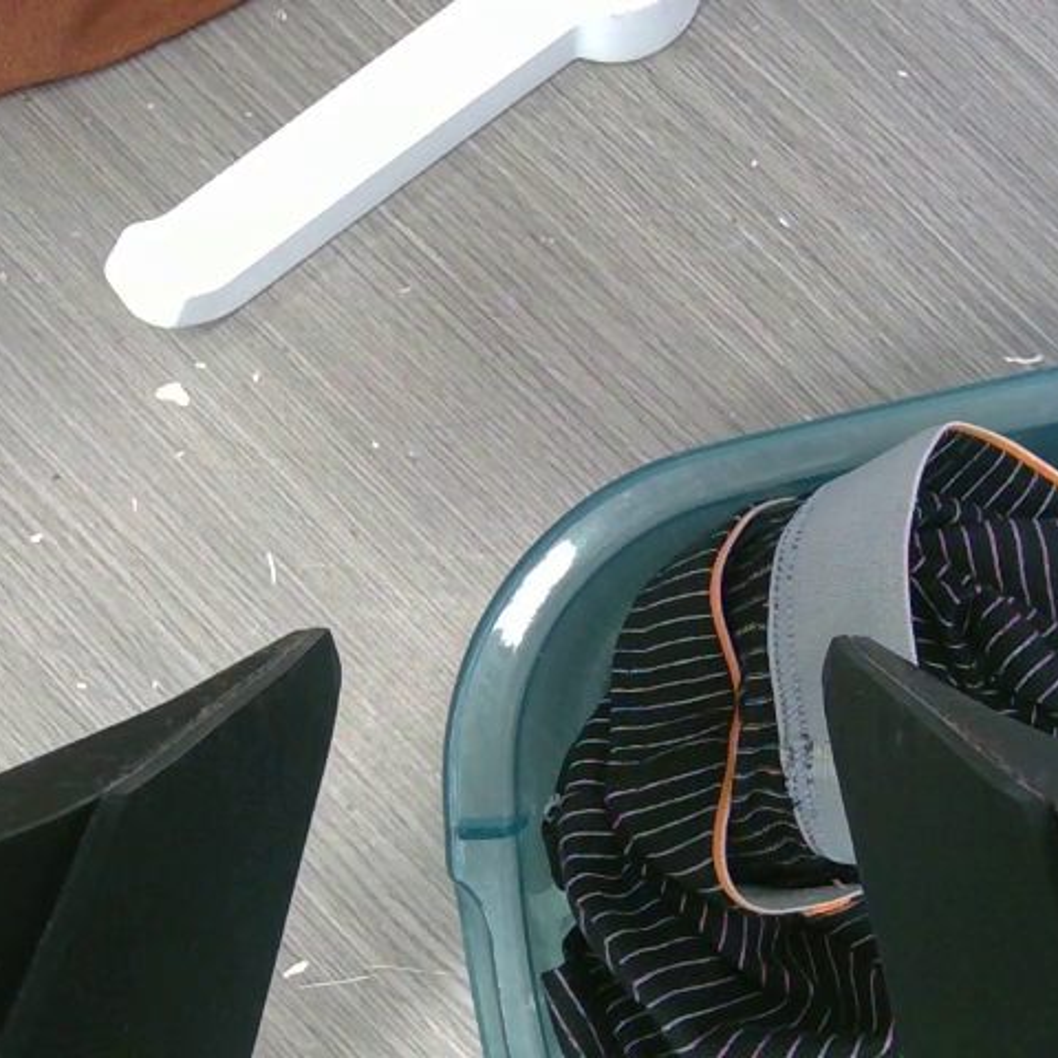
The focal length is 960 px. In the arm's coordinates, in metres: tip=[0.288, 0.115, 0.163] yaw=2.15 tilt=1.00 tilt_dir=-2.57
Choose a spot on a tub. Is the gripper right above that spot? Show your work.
Tub: pixel (490, 728)
Where the gripper would land: (575, 656)
Offset right in the picture ≈ -0.019 m
Offset up in the picture ≈ -0.016 m
Picture right, in the arm's axes = (cos(yaw), sin(yaw)) = (cos(2.15), sin(2.15)) = (-0.547, 0.837)
Picture up, in the arm's axes = (-sin(yaw), cos(yaw)) = (-0.837, -0.547)
Move = offset right × picture right + offset up × picture up = -0.019 × (-0.547, 0.837) + (-0.016) × (-0.837, -0.547) = (0.024, -0.007) m
Goal = tip + move = (0.288, 0.115) + (0.024, -0.007) = (0.312, 0.108) m
Length of the move = √(0.024² + (-0.007)²) = 0.025 m
Lined up (within 0.02 m)? 0.025 ≥ 0.02, so no
